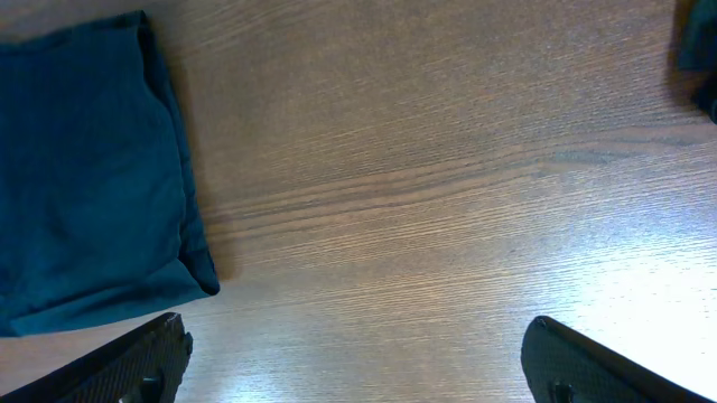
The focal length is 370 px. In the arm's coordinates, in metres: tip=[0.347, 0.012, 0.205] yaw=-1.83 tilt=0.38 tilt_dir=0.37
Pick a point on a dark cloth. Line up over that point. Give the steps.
Dark cloth: pixel (105, 259)
Going straight down, the gripper lands at: (417, 211)
Gap right in the picture ≈ -0.311 m
Gap up in the picture ≈ -0.059 m
Picture right, in the arm's axes = (cos(yaw), sin(yaw)) = (cos(-1.83), sin(-1.83)) = (-0.256, -0.967)
Picture up, in the arm's axes = (-sin(yaw), cos(yaw)) = (0.967, -0.256)
Move = gap right × picture right + gap up × picture up = -0.311 × (-0.256, -0.967) + (-0.059) × (0.967, -0.256) = (0.023, 0.316) m
Goal = tip + move = (0.347, 0.012) + (0.023, 0.316) = (0.370, 0.328) m
Distance to move = √(0.023² + 0.316²) = 0.317 m
Lined up before the move (within 0.02 m)? 0.317 ≥ 0.02, so no
